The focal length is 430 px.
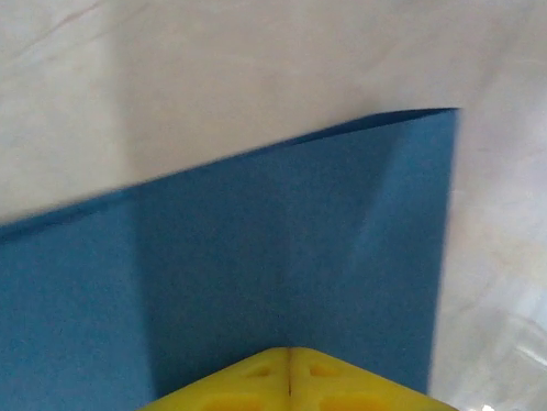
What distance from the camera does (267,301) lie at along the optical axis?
8.4cm

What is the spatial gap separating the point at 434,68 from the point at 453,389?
0.434ft

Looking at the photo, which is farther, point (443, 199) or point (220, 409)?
point (443, 199)

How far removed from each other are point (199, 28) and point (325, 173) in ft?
0.12

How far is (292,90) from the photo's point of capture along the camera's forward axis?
7.4cm

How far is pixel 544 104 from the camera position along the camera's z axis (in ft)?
0.46

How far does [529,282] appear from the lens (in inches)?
7.38

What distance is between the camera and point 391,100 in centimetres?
9.1

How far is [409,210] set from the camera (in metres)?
0.10

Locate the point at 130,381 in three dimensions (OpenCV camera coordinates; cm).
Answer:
(-2.4, 2.9, 7.2)

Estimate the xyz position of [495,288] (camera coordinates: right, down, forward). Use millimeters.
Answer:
(86, 32, 163)

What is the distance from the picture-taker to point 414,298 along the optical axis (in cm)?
11.4

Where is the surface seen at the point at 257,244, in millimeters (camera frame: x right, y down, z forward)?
(-3, 7, 78)

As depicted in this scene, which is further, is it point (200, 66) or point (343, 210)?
point (343, 210)

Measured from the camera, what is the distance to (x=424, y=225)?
0.11 m

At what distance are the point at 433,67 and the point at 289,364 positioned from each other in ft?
0.23

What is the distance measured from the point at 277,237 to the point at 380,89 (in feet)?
0.12

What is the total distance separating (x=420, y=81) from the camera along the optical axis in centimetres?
9.5

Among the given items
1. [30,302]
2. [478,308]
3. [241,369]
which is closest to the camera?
[30,302]

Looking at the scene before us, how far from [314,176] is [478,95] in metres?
0.06

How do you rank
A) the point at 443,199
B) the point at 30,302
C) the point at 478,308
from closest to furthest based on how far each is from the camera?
the point at 30,302 < the point at 443,199 < the point at 478,308

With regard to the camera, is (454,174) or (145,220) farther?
(454,174)

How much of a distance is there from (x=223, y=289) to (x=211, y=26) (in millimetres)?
43
